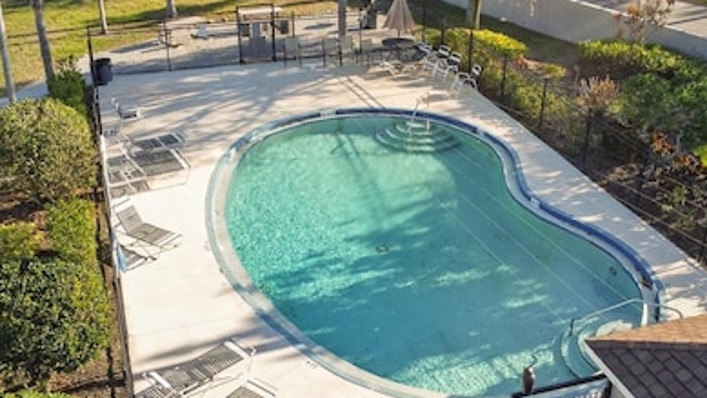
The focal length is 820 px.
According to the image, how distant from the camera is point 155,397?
1300cm

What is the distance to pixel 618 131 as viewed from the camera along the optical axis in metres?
21.1

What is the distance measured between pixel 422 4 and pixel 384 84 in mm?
10217

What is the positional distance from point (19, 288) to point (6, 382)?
4.85ft

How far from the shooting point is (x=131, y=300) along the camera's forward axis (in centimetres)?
1556

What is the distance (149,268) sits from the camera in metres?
16.6

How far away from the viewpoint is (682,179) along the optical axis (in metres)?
19.6

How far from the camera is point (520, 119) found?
23.8 metres

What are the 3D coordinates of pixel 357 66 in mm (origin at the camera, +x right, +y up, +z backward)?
(139, 4458, -27904)

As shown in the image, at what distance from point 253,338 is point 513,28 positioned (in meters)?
21.1

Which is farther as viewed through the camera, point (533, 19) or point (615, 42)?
point (533, 19)

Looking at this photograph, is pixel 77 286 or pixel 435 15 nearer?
pixel 77 286

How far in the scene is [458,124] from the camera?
76.9ft

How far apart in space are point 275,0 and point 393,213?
754 inches

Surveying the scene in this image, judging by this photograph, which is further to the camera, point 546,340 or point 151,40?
point 151,40

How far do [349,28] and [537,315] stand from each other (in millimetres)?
18239

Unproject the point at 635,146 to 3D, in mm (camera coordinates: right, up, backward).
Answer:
(7130, 1335, -20527)

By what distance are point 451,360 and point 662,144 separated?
8.90 meters

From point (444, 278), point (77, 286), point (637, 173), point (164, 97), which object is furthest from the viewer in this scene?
point (164, 97)

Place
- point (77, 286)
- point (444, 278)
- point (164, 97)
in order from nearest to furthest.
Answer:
point (77, 286), point (444, 278), point (164, 97)

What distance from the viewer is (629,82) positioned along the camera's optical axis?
20.7 m

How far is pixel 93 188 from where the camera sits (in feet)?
64.1

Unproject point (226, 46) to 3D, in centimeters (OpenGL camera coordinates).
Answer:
(-444, 534, -2933)
